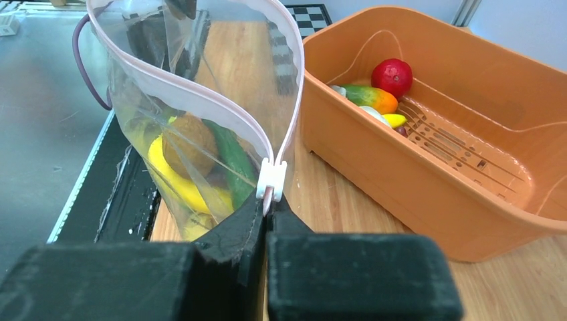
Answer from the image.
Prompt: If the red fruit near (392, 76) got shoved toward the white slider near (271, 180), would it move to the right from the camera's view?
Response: No

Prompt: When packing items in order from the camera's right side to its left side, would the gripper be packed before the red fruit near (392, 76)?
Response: No

